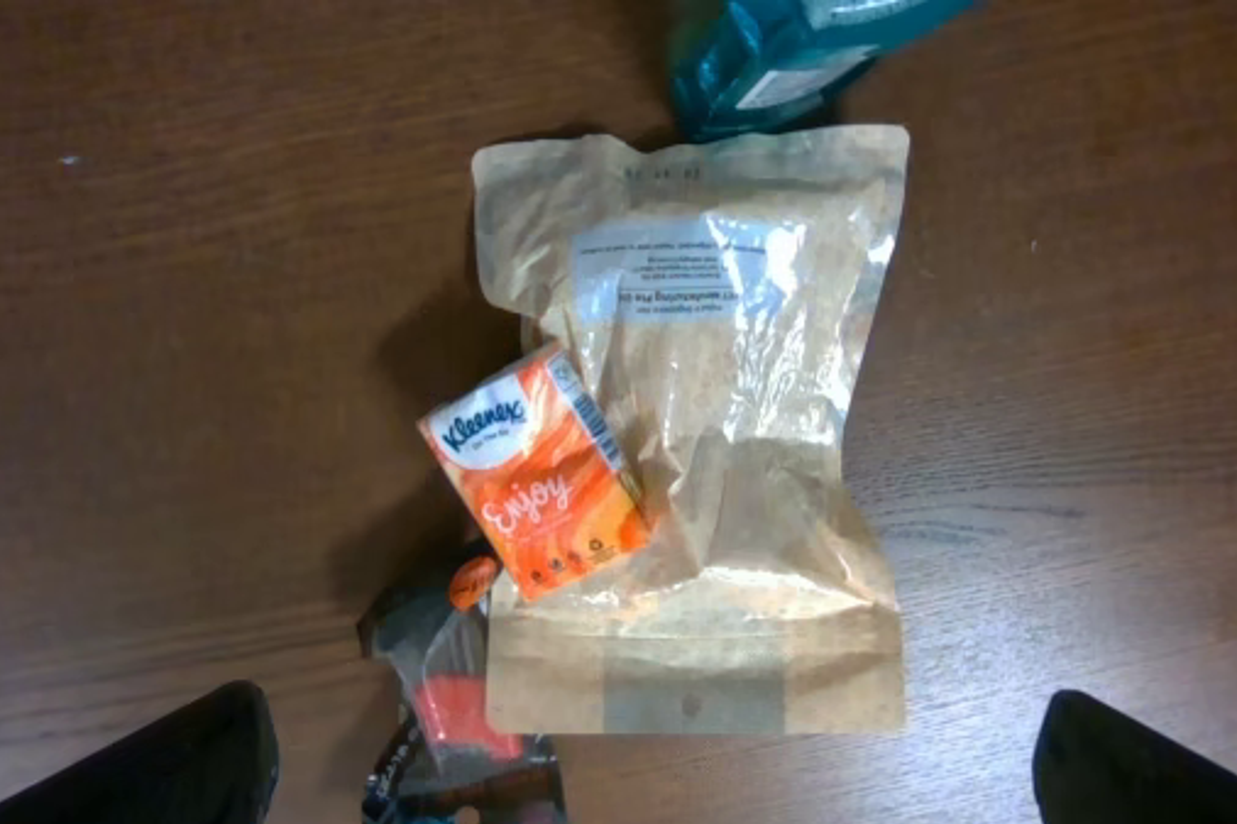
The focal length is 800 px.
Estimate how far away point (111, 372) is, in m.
0.28
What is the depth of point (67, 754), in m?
0.31
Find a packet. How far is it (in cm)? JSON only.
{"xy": [685, 257], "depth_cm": 26.0}
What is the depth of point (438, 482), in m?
0.30
